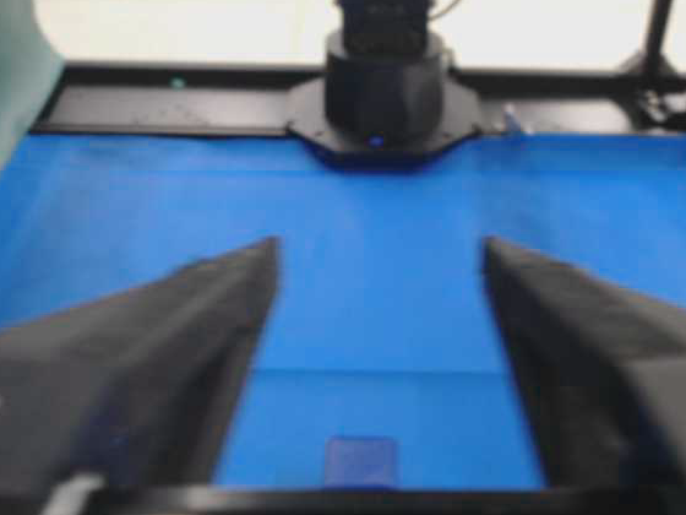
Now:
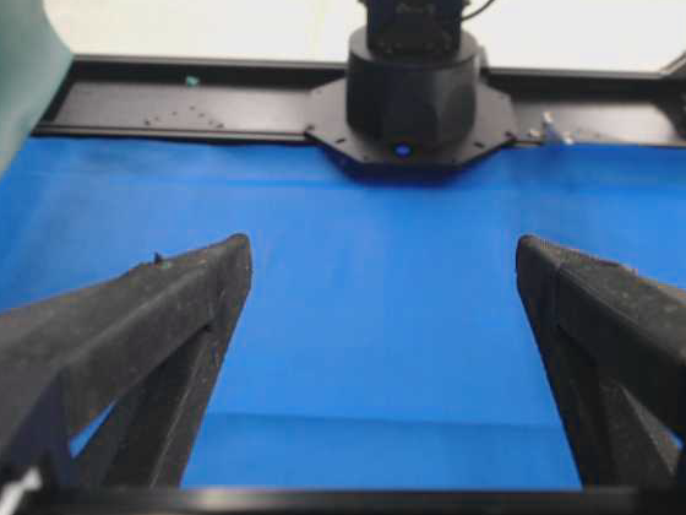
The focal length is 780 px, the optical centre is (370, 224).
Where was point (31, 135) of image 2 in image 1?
[27, 133]
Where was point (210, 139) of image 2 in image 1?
[196, 134]
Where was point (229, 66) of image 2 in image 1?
[213, 69]
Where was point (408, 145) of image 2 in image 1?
[381, 136]
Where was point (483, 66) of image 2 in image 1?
[452, 66]
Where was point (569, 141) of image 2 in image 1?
[530, 132]
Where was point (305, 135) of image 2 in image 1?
[286, 130]
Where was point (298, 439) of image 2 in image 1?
[284, 392]
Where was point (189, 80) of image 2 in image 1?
[175, 82]
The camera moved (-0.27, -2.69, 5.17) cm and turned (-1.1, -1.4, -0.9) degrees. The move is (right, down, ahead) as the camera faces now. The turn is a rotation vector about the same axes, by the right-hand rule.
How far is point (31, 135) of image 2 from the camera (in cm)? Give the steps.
Same point in image 1: (27, 133)
Lens distortion: small
Without the rotation = (27, 133) rotated by (1.1, 1.4, 0.9) degrees = (50, 114)
Shift in y = 114 - 135 = -21 px
Pixels from centre = 114 - 224 = -110 px
Depth = (focal length · move down - pixels from centre · move ahead) / shift = (780 · (-2.69) - (-110) · 5.17) / (-21) = (-2098.2 - (-568.7)) / (-21) = -1529.5 / (-21) = 72.8 cm
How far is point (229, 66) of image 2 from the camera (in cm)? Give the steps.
Same point in image 1: (213, 69)
Lens distortion: small
Without the rotation = (213, 69) rotated by (1.1, 1.4, 0.9) degrees = (235, 52)
Shift in y = 52 - 66 = -14 px
Pixels from centre = 52 - 224 = -172 px
Depth = (focal length · move down - pixels from centre · move ahead) / shift = (780 · (-2.69) - (-172) · 5.17) / (-14) = (-2098.2 - (-889.24)) / (-14) = -1208.96 / (-14) = 86.4 cm
